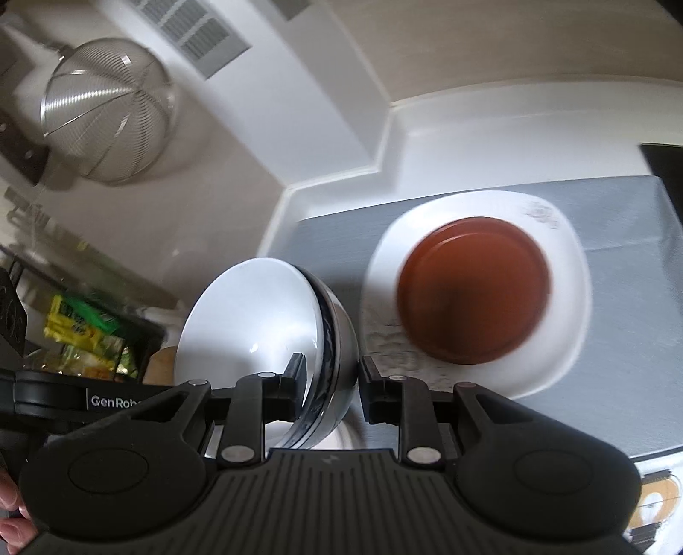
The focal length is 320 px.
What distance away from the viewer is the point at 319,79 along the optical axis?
11.33 inches

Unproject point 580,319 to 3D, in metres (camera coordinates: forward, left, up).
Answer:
(0.192, -0.187, -0.025)

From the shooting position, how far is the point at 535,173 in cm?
30.6

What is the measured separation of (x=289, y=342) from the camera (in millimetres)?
185

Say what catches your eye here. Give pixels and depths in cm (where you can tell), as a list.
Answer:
- metal strainer (112, 111): 20.2 cm
- white plate (554, 340): 20.9 cm
- brown dish (473, 295): 27.7 cm
- grey mat (631, 299)

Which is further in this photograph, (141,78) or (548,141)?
(548,141)

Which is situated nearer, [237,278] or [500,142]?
[237,278]

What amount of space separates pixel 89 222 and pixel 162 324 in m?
0.378

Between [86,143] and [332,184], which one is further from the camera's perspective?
[332,184]

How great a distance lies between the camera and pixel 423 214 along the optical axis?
32.5 cm

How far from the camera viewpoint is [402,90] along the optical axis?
0.400 meters

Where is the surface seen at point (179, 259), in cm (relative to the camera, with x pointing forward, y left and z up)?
(32.2, 17.4, 3.1)

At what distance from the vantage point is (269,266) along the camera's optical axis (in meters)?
0.171

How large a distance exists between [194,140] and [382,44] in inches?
10.89

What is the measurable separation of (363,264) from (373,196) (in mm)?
102

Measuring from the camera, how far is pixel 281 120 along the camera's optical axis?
13.36 inches

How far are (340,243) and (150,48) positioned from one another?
35.0 centimetres

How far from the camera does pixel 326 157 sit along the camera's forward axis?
38.5 centimetres
